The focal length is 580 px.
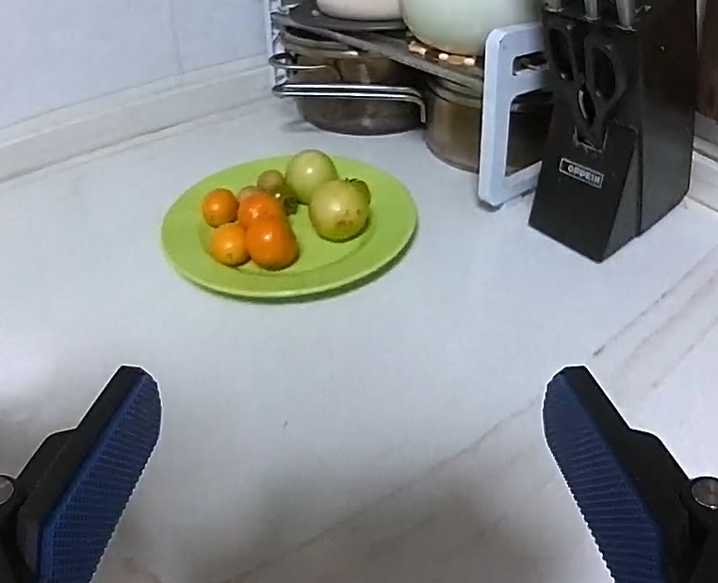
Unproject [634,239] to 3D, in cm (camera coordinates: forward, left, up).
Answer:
(48.3, -24.9, 4.1)

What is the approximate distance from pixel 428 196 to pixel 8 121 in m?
0.511

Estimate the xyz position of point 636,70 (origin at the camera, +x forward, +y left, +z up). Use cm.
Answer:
(34.6, -19.3, 14.6)

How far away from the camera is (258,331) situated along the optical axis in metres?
0.414

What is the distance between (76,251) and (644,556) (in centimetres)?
52.8

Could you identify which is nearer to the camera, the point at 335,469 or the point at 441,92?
the point at 335,469

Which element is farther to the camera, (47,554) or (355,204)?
(355,204)

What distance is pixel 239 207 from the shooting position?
48.3 centimetres

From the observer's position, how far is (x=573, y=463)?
0.105 meters

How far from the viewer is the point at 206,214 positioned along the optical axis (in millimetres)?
502

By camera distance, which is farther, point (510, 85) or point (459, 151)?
point (459, 151)

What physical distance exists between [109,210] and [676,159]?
550 mm

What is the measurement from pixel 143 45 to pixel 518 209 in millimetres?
496

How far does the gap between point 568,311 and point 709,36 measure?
292 mm

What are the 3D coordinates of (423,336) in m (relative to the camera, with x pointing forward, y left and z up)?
(0.404, -0.045, -0.032)

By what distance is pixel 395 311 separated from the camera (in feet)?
1.398

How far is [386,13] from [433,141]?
0.494ft

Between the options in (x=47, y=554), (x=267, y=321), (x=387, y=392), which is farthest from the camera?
(x=267, y=321)

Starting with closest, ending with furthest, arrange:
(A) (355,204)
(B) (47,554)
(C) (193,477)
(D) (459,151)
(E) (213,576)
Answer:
(B) (47,554) → (E) (213,576) → (C) (193,477) → (A) (355,204) → (D) (459,151)

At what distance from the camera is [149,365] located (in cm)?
38.6

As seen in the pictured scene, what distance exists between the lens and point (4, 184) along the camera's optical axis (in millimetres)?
610

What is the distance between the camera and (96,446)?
0.090 m

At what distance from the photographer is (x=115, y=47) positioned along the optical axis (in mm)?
630
